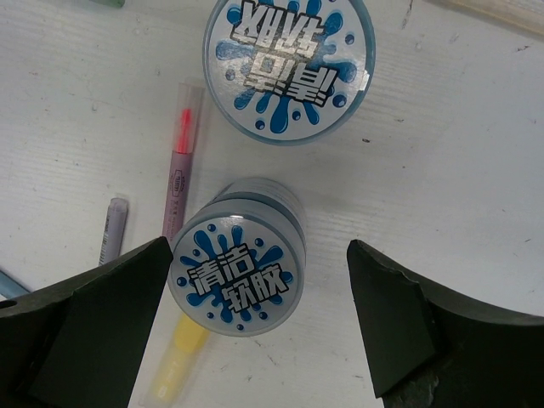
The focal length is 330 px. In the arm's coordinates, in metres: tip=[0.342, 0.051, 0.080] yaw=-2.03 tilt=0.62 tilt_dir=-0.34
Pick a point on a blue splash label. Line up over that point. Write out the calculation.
Blue splash label: pixel (240, 275)
Going straight down, the gripper lands at: (258, 245)
Error right in the image ≈ -0.007 m
Error up in the image ≈ -0.010 m
Image right, in the arm's axes = (cos(yaw), sin(yaw)) = (cos(-2.03), sin(-2.03)) = (-0.443, -0.896)
Image up, in the arm's axes = (-sin(yaw), cos(yaw)) = (0.896, -0.443)
Move = error right * image right + error up * image up = -0.007 * (-0.443, -0.896) + (-0.010) * (0.896, -0.443) = (-0.006, 0.011) m
Target = tip + move = (0.342, 0.051) + (-0.006, 0.011) = (0.336, 0.062) m
Distance to move = sqrt((-0.006)^2 + 0.011^2) = 0.013 m
Lined up already (within 0.02 m)? 0.013 < 0.02, so yes
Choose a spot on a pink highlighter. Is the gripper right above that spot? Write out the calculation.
Pink highlighter: pixel (180, 170)
Going straight down, the gripper lands at: (258, 245)
Error right in the image ≈ -0.057 m
Error up in the image ≈ 0.023 m
Image right, in the arm's axes = (cos(yaw), sin(yaw)) = (cos(-2.03), sin(-2.03)) = (-0.443, -0.896)
Image up, in the arm's axes = (-sin(yaw), cos(yaw)) = (0.896, -0.443)
Move = error right * image right + error up * image up = -0.057 * (-0.443, -0.896) + 0.023 * (0.896, -0.443) = (0.046, 0.041) m
Target = tip + move = (0.342, 0.051) + (0.046, 0.041) = (0.388, 0.092) m
Distance to move = sqrt(0.046^2 + 0.041^2) = 0.062 m
Lined up (within 0.02 m)? 0.062 >= 0.02, so no
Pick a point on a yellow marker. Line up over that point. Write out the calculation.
Yellow marker: pixel (178, 361)
Going straight down, the gripper lands at: (258, 245)
Error right in the image ≈ -0.068 m
Error up in the image ≈ -0.118 m
Image right, in the arm's axes = (cos(yaw), sin(yaw)) = (cos(-2.03), sin(-2.03)) = (-0.443, -0.896)
Image up, in the arm's axes = (-sin(yaw), cos(yaw)) = (0.896, -0.443)
Move = error right * image right + error up * image up = -0.068 * (-0.443, -0.896) + (-0.118) * (0.896, -0.443) = (-0.076, 0.113) m
Target = tip + move = (0.342, 0.051) + (-0.076, 0.113) = (0.266, 0.164) m
Distance to move = sqrt((-0.076)^2 + 0.113^2) = 0.136 m
Lined up already (within 0.02 m)? 0.136 >= 0.02, so no
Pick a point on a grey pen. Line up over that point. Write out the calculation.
Grey pen: pixel (110, 229)
Going straight down, the gripper lands at: (258, 245)
Error right in the image ≈ -0.109 m
Error up in the image ≈ -0.019 m, ignoring height (the point only appears above the landing spot because of the viewpoint)
Image right, in the arm's axes = (cos(yaw), sin(yaw)) = (cos(-2.03), sin(-2.03)) = (-0.443, -0.896)
Image up, in the arm's axes = (-sin(yaw), cos(yaw)) = (0.896, -0.443)
Move = error right * image right + error up * image up = -0.109 * (-0.443, -0.896) + (-0.019) * (0.896, -0.443) = (0.031, 0.106) m
Target = tip + move = (0.342, 0.051) + (0.031, 0.106) = (0.373, 0.157) m
Distance to move = sqrt(0.031^2 + 0.106^2) = 0.110 m
Lined up already (within 0.02 m)? 0.110 >= 0.02, so no
